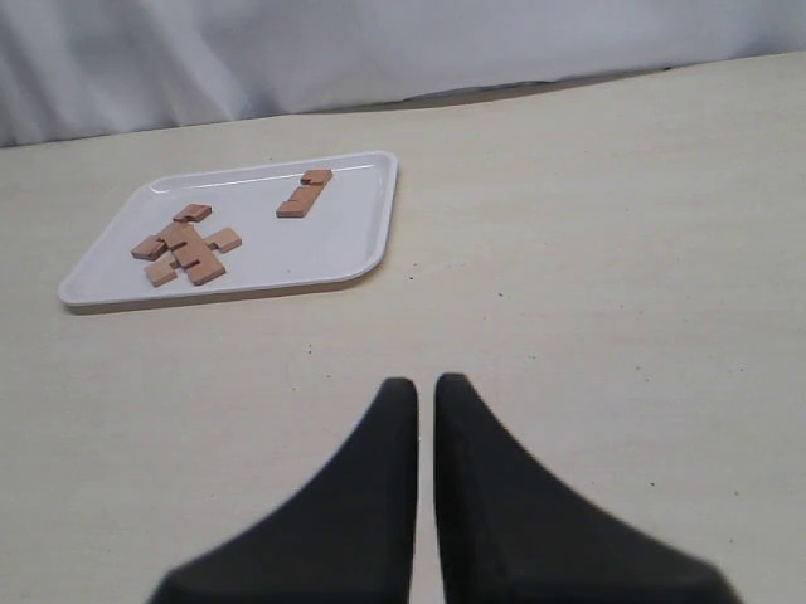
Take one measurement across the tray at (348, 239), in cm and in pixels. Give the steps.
Real size ≈ 25.3 cm
Opposite edges: (86, 251), (392, 214)
Size in pixels = sqrt((392 - 86)^2 + (251 - 214)^2) = 308 px
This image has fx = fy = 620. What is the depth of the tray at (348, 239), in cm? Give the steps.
Distance = focal length * real size / size in pixels = 620 * 25.3 / 308 = 50.9 cm
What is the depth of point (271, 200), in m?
0.543
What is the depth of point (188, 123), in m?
0.726
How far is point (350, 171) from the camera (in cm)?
56.6
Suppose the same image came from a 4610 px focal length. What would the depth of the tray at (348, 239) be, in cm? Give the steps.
Distance = focal length * real size / size in pixels = 4610 * 25.3 / 308 = 378.7 cm
